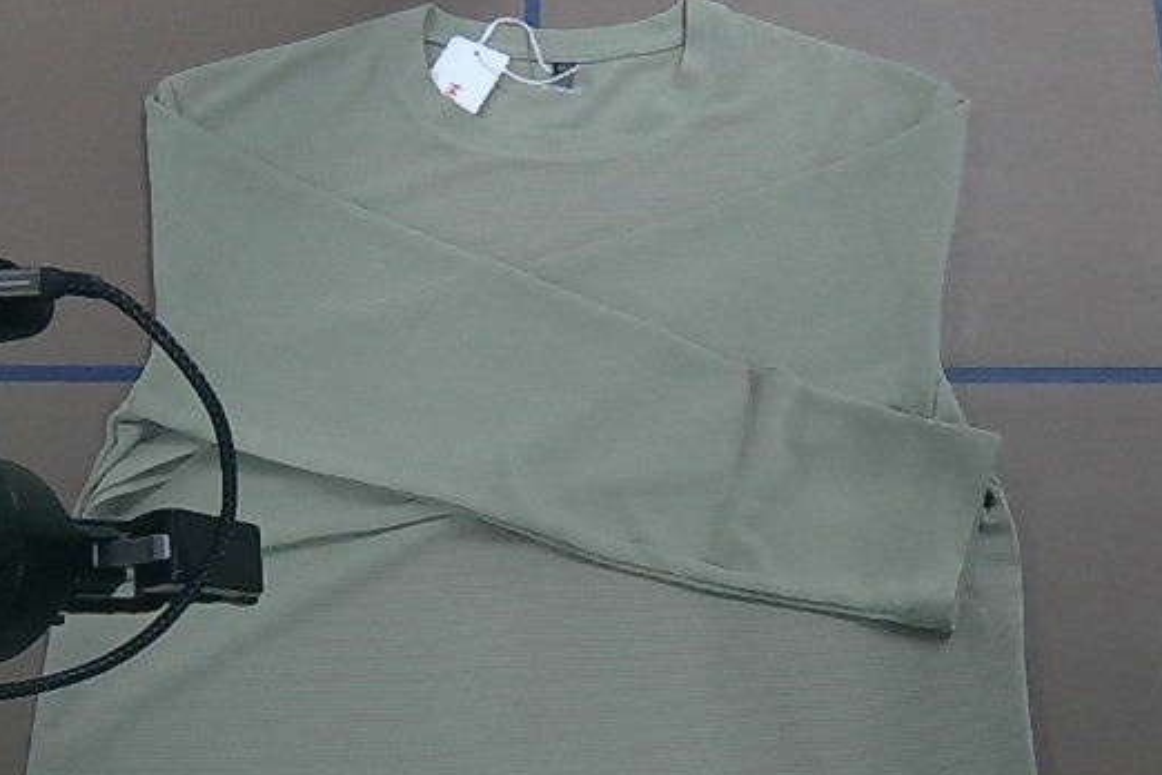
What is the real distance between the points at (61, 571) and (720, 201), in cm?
52.9
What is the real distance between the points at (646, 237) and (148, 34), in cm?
34.4
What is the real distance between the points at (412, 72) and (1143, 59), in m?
0.46
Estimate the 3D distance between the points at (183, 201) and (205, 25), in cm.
13.8
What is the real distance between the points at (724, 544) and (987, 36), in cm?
39.2
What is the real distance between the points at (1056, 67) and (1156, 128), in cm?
7.3
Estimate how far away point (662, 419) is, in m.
0.88
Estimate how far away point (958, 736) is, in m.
0.82
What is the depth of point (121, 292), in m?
0.91
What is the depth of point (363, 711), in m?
0.82
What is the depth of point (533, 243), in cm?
92.7
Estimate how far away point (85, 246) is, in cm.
93.2
